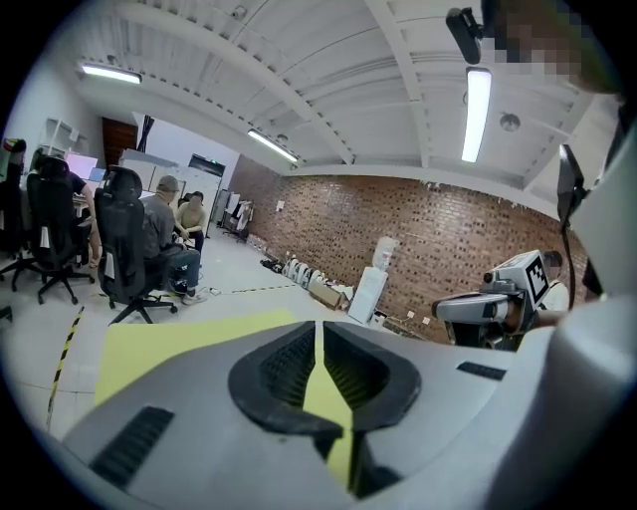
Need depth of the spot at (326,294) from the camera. 2.35 m.
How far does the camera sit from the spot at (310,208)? 3.43 m.
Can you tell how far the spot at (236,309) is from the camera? 1.53 m.
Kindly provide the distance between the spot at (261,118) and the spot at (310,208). 2.18 m.
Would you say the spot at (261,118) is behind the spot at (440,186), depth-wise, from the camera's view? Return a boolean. True
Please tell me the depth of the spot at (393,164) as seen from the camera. 2.39 m.
